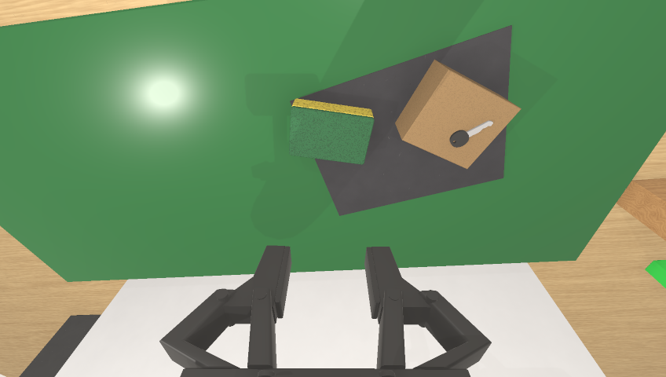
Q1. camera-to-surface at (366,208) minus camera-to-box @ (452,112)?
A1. 17 centimetres

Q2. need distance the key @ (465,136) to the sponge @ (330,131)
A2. 17 centimetres

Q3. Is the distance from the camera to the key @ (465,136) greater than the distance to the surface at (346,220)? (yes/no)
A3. no

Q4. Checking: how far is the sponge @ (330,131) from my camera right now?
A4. 35 centimetres

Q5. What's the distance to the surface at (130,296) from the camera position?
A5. 78 centimetres

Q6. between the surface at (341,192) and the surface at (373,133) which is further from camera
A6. the surface at (341,192)

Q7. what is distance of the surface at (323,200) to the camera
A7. 47 centimetres

